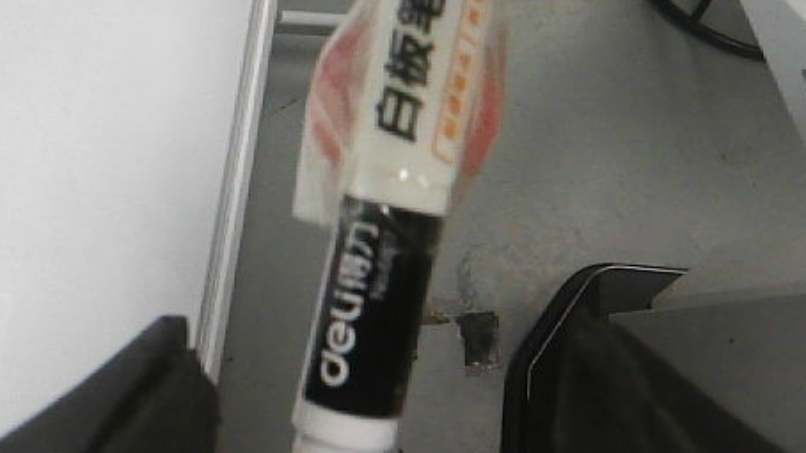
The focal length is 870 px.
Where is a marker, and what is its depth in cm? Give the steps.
Position in the image: (434, 15)
Endpoints: (333, 243), (432, 263)
Span in pixels = sqrt((432 - 333)^2 + (263 - 243)^2) = 101 px
Real span ≈ 1.4 cm
Distance = focal length * real span / span in pixels = 870 * 1.4 / 101 = 12.1 cm
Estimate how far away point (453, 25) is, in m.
0.119
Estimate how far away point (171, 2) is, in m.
0.424
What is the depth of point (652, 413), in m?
0.095
